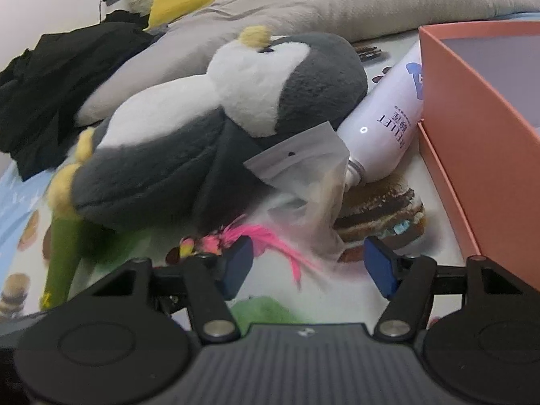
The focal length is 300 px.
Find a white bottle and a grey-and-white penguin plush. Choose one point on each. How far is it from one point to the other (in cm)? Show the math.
White bottle: pixel (388, 123), depth: about 22.9 cm
Grey-and-white penguin plush: pixel (206, 139), depth: about 22.5 cm
Gap across the image: about 14.3 cm
Depth gap = 22.9 - 22.5 = 0.4 cm
Straight-line distance = sqrt(gap across the image^2 + depth gap^2) = sqrt(14.3^2 + 0.4^2) = 14.3 cm
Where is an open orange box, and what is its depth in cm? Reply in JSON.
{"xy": [505, 147], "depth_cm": 11.2}
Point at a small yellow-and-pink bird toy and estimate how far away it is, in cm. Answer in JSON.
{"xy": [210, 244], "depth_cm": 21.4}
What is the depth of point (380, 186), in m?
0.249
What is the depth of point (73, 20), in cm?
139.6
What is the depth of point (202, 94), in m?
0.238
